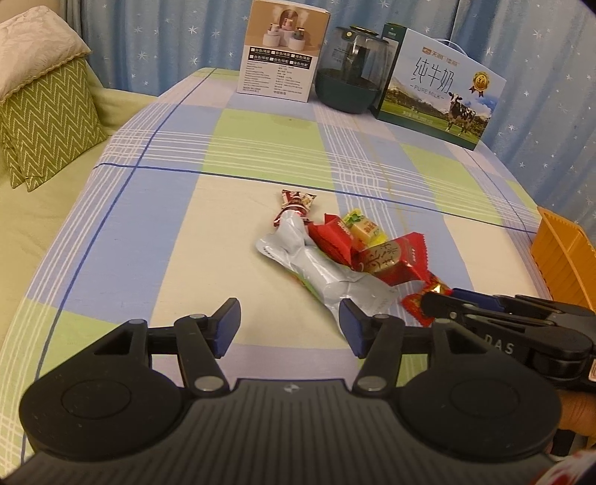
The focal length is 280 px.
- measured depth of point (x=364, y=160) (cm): 37
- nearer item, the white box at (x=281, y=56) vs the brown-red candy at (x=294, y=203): brown-red candy
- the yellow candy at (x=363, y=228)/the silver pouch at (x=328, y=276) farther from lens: yellow candy
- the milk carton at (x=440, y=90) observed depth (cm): 45
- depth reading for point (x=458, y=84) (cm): 43
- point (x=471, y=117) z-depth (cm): 48
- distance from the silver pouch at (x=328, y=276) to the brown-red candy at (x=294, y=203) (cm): 8
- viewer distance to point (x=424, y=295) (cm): 19
